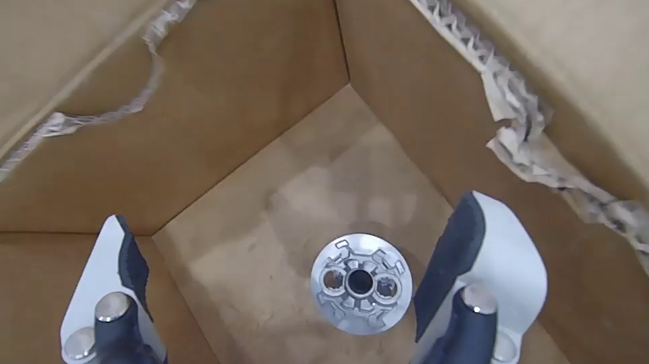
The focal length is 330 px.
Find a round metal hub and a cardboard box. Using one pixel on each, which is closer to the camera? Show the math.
Round metal hub: at (359, 277), depth ≈ 19.1 cm
Cardboard box: at (206, 44), depth ≈ 15.4 cm
Compare the depths: 15.4 < 19.1
Answer: cardboard box
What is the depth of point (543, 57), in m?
0.090
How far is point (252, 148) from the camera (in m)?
0.262
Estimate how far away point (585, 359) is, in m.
0.177
